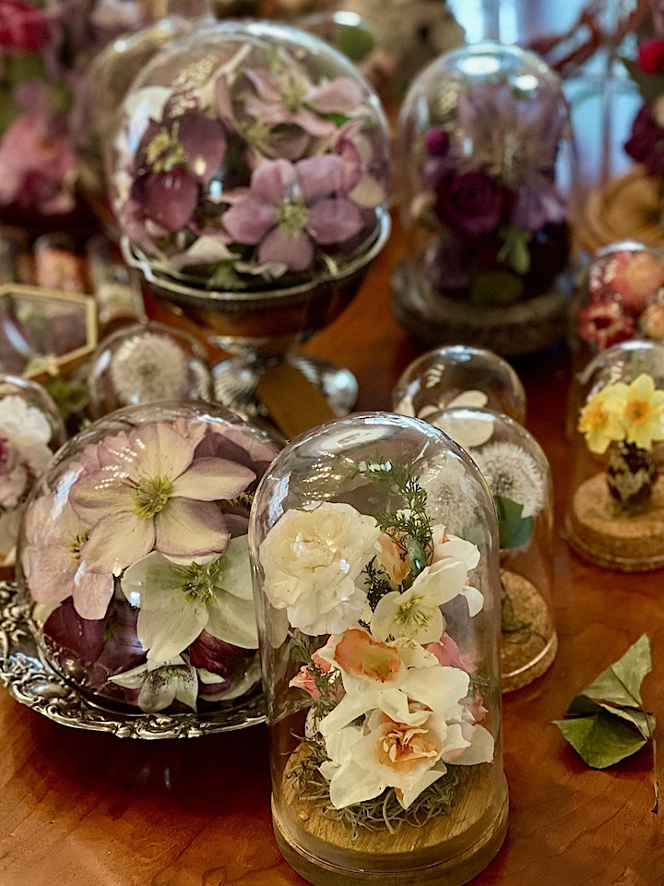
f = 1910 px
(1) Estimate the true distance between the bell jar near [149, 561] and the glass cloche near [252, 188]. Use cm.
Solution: Estimated: 25.4 centimetres.
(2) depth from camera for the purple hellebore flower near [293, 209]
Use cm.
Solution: The camera is 103.7 centimetres from the purple hellebore flower near [293, 209].
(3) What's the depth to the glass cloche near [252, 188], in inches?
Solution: It's 40.7 inches away.
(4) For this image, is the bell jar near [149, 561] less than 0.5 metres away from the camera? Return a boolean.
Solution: False
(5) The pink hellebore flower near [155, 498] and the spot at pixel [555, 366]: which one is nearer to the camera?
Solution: That's the pink hellebore flower near [155, 498].
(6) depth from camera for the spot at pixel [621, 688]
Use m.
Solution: That's 0.910 metres.
